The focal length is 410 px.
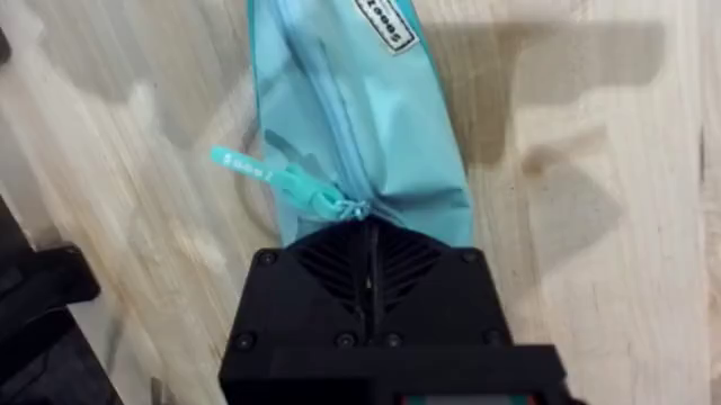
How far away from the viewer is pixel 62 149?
11.09 inches

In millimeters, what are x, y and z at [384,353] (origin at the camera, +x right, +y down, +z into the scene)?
(5, 39, 102)

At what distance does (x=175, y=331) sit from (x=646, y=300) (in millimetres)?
333

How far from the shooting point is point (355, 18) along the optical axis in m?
0.19

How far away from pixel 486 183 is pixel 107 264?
0.921 ft

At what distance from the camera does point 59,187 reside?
0.961ft

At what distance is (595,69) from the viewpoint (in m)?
0.21

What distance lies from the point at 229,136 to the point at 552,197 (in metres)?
0.20

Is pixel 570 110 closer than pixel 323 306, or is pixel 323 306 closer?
pixel 323 306

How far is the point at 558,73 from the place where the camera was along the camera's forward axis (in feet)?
0.72

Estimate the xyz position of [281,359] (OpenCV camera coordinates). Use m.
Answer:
(-0.021, 0.040, 0.101)

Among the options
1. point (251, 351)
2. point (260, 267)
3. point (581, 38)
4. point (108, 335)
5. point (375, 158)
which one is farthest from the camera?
point (108, 335)

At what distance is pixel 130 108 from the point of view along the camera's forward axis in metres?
0.26

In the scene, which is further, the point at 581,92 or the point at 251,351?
the point at 581,92

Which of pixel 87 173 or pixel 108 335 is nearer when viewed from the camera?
pixel 87 173

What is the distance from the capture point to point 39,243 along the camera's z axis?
31.4cm

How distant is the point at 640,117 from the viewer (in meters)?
0.22

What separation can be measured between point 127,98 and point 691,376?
405mm

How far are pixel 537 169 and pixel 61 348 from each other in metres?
0.39

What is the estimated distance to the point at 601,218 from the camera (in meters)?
0.24

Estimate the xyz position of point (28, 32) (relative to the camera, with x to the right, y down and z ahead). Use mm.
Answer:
(-209, -103, 256)

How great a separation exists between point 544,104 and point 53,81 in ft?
0.99

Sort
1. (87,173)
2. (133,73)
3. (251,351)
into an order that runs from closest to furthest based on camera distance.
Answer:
(251,351) < (133,73) < (87,173)
